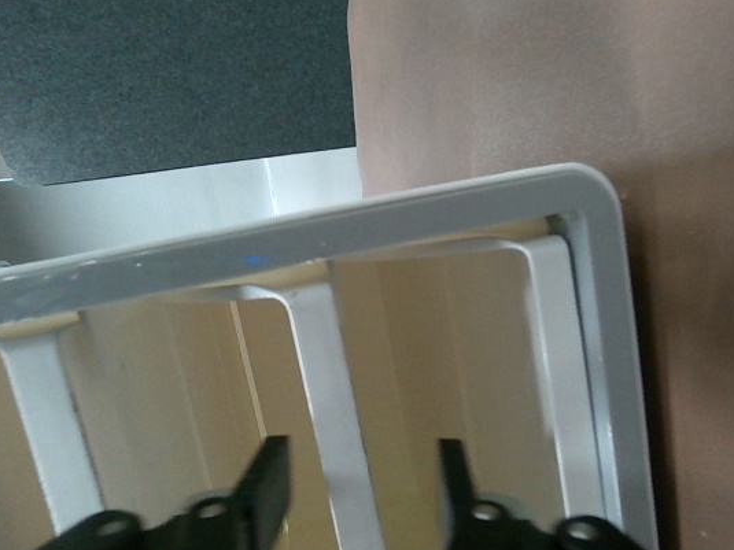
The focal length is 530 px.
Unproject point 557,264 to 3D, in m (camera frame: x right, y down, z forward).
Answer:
(0.053, -0.003, 0.145)

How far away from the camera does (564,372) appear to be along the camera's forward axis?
14.9 cm

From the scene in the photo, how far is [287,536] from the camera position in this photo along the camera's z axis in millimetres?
250

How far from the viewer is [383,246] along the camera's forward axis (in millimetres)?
132

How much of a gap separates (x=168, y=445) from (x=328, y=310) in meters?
0.09

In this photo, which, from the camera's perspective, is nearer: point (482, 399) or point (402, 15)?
point (482, 399)

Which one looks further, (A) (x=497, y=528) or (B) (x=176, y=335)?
(B) (x=176, y=335)

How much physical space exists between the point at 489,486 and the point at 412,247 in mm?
130

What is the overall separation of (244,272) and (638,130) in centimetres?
11.0

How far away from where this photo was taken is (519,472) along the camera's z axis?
189 mm

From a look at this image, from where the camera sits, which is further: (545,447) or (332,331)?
(545,447)

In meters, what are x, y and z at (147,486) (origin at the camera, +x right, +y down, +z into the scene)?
(-0.066, 0.064, 0.162)

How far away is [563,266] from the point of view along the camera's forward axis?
0.476 ft

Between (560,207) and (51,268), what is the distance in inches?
4.90

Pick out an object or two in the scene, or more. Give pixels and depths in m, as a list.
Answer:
- white handle bar (336,402): 0.138 m

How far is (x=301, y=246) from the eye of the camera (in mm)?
129

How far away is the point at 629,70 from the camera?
5.48 inches

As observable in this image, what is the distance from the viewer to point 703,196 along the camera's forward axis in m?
0.12
